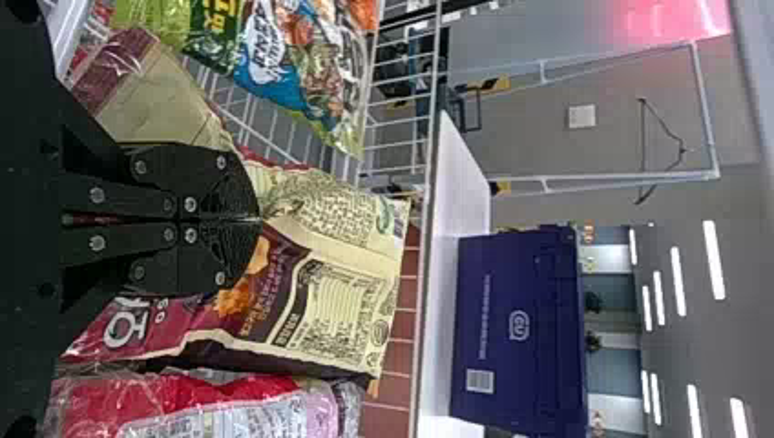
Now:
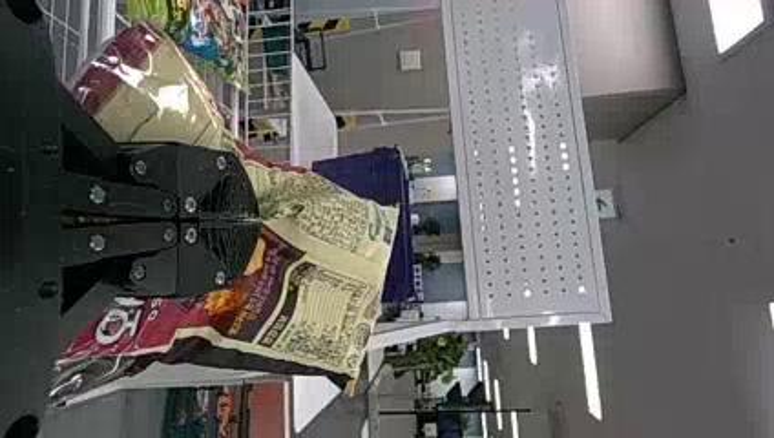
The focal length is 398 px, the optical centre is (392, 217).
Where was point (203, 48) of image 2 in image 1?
[272, 79]
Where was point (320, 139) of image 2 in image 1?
[468, 208]
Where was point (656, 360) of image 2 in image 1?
out of view
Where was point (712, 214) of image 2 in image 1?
out of view
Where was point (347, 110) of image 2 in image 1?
[504, 175]
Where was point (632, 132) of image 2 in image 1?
out of view
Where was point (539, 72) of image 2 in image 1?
out of view
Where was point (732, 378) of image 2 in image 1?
out of view
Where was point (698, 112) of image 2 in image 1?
out of view
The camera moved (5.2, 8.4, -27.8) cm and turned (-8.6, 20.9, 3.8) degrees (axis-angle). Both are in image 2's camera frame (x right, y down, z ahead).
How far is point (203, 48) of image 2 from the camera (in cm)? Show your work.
Same point in image 1: (272, 79)
Lens distortion: small
Without the rotation = (272, 79) rotated by (8.6, -20.9, -3.8) degrees = (51, -17)
Disparity in x = 51 - 203 = -152 px
Pixels from centre = 51 - 392 = -341 px
Depth = (focal length · move right - pixels from centre · move ahead) / disparity = (398 · 5.2 - (-341) · (-27.8)) / (-152) = (2069.6 - 9479.8) / (-152) = -7410.2 / (-152) = 48.8 cm
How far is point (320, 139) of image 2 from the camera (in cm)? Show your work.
Same point in image 1: (468, 208)
Lens distortion: small
Without the rotation = (468, 208) rotated by (8.6, -20.9, -3.8) degrees = (318, 147)
Disparity in y = 147 - 139 = 8 px, too small to triangulate
Depth ≈ 158.3 cm
